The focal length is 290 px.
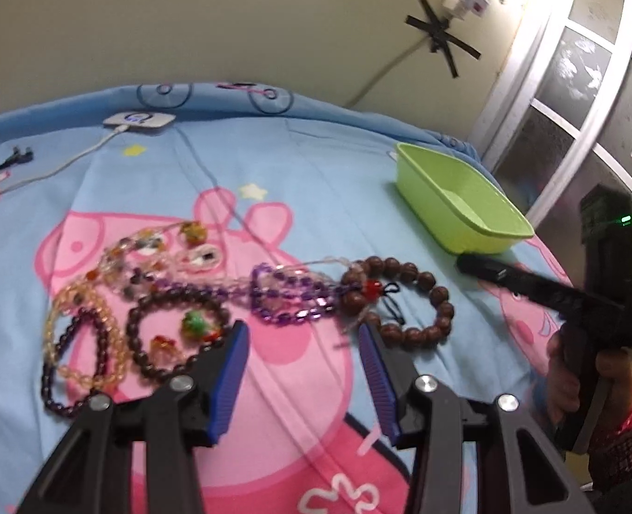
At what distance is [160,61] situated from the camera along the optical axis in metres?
0.28

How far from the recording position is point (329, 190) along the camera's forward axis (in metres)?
0.30

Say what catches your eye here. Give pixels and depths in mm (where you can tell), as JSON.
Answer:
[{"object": "blue cartoon bedsheet", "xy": [322, 191], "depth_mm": 294}, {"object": "white-framed window", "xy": [578, 84]}, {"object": "bin", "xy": [420, 196], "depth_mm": 302}, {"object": "dark bead bracelet", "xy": [133, 331]}, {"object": "brown wooden bead bracelet", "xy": [424, 277]}, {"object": "white charger", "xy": [139, 121], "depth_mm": 288}]

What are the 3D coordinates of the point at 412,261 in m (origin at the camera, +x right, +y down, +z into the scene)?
(0.091, 0.004, 0.259)

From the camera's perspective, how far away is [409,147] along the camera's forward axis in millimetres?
345

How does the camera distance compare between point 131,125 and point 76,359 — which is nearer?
point 76,359

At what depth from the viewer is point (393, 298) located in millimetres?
218

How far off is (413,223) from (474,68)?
0.49 m

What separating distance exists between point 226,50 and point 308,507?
488 mm

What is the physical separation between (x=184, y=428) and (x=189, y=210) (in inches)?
7.63

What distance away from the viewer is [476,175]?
0.39m

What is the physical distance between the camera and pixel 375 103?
48.0 centimetres

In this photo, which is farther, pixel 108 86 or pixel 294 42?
pixel 294 42

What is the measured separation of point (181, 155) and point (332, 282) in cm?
21.3

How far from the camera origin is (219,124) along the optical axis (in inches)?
13.50

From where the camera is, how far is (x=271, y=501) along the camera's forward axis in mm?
101

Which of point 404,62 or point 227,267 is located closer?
point 227,267

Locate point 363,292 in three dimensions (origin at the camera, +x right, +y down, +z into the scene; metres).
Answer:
(0.033, 0.024, 0.193)
